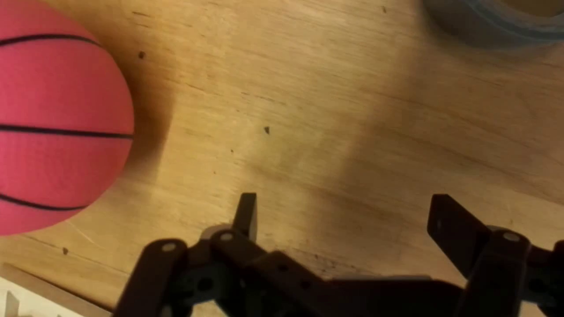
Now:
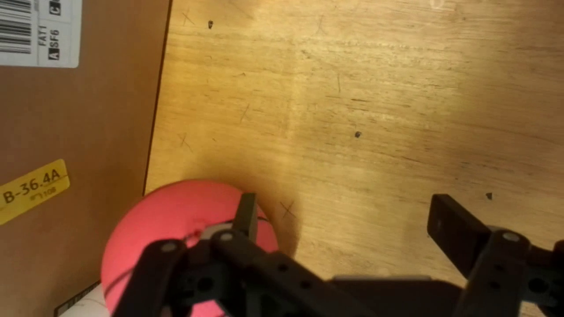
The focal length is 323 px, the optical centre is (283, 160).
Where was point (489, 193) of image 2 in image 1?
[267, 127]
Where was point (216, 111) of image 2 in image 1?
out of view
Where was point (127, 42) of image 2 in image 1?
out of view
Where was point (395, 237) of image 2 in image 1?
[184, 174]
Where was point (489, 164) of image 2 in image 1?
[266, 96]
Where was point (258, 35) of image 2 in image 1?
out of view
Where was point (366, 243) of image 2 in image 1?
[157, 180]
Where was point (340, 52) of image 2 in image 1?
out of view
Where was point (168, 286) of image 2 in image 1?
on the gripper
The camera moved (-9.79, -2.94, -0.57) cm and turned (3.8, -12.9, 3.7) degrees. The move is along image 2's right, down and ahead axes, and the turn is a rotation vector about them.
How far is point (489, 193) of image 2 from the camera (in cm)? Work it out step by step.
In image 1: (267, 127)
Lens distortion: small
With the camera's turn undone = (267, 127) rotated by (-3.8, 12.9, -3.7) degrees = (339, 147)
Disparity in x = 339 - 489 = -150 px
Pixels from centre = 339 - 283 = 56 px
Depth = (focal length * move right - pixels from centre * move ahead) / disparity = (323 * (-9.79) - 56 * (-0.57)) / (-150) = (-3162.17 - (-31.92)) / (-150) = -3130.25 / (-150) = 20.9 cm
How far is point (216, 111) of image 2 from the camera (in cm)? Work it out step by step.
In image 1: out of view, so can't triangulate
Depth ≈ 27.0 cm
